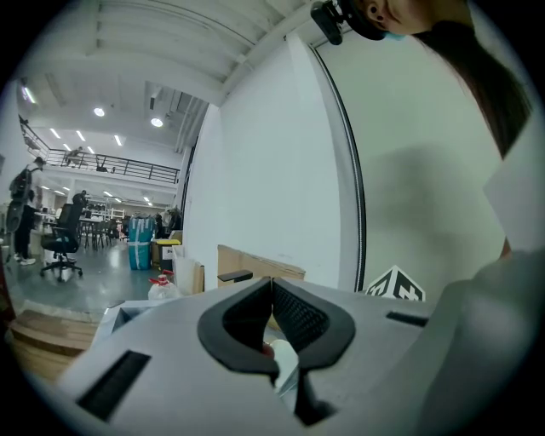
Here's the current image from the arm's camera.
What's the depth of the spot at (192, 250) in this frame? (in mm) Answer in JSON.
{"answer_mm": 1372}

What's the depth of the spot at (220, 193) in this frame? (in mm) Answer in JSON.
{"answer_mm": 832}

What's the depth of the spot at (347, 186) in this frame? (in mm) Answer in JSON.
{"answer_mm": 341}

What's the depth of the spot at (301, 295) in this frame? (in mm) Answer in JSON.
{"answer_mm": 75}

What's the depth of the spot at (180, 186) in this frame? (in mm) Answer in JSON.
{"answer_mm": 5282}

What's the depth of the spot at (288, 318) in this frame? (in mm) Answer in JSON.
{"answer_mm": 81}

